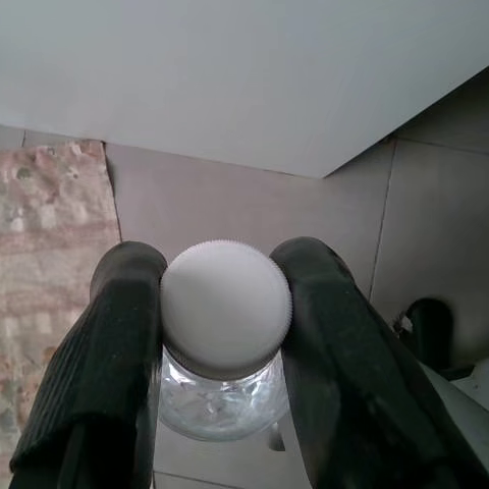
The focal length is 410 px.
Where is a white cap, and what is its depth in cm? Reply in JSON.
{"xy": [224, 294], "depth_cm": 7.8}
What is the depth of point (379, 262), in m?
0.64
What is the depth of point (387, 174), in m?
0.64
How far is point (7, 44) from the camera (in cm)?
36.3
